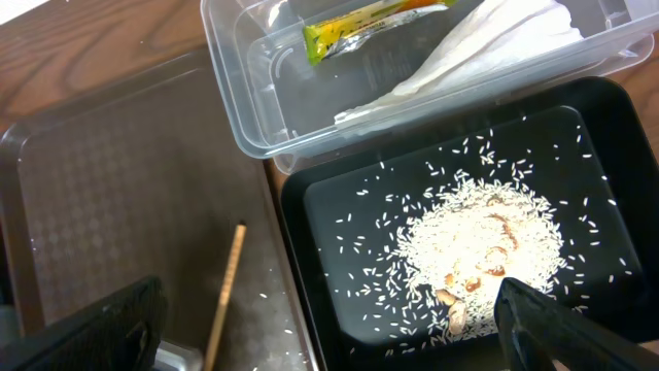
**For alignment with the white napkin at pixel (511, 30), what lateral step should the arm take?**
15 centimetres to the right.

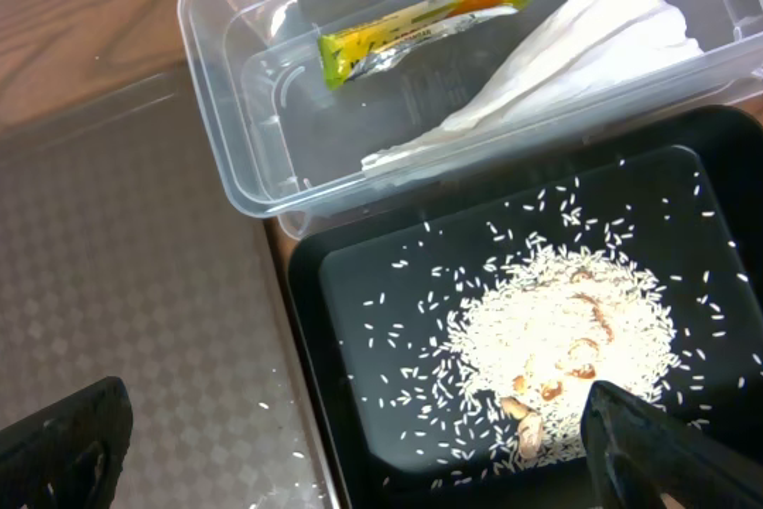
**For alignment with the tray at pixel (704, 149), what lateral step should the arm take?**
21 centimetres to the right.

